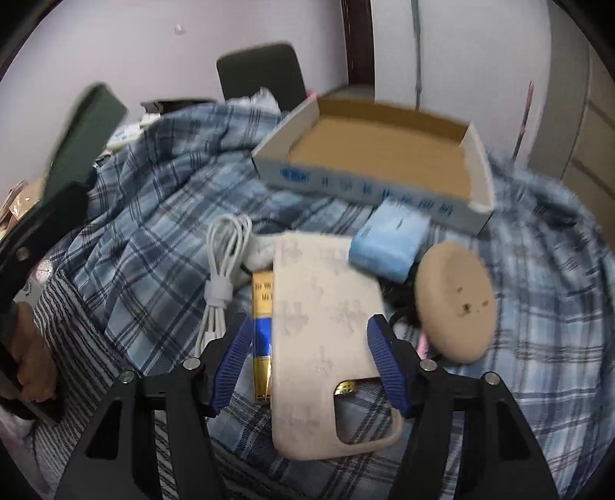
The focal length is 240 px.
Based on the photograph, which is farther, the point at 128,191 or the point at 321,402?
the point at 128,191

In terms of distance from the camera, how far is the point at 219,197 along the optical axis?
0.249 meters

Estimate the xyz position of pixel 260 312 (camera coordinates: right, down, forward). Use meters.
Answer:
(-0.028, 0.034, 0.141)

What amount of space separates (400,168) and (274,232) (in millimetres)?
165

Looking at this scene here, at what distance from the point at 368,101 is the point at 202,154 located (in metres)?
0.253

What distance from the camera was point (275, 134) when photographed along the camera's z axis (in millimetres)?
244

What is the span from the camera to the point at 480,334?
0.110 metres

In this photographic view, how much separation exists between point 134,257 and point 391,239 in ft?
0.770

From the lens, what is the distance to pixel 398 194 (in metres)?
0.189

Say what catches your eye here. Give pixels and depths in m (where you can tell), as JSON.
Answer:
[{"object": "light blue packet", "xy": [388, 241], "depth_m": 0.140}, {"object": "round beige puff", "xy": [456, 304], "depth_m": 0.113}, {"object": "box", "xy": [376, 157], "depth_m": 0.262}, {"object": "coiled white cable", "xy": [222, 280]}, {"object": "beige phone case", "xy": [323, 327], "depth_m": 0.126}, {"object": "plaid cloth", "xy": [154, 215], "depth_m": 0.249}]

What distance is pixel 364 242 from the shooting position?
0.137 m

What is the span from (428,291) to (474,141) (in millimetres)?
243

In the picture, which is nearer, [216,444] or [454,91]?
[216,444]

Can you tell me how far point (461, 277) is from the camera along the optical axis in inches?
4.93

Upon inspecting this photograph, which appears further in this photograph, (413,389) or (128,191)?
(128,191)

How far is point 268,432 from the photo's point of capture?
0.359 ft

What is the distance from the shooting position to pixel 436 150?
26.1 centimetres

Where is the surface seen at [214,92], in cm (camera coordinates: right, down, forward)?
(-74.2, -133.3, 146.3)
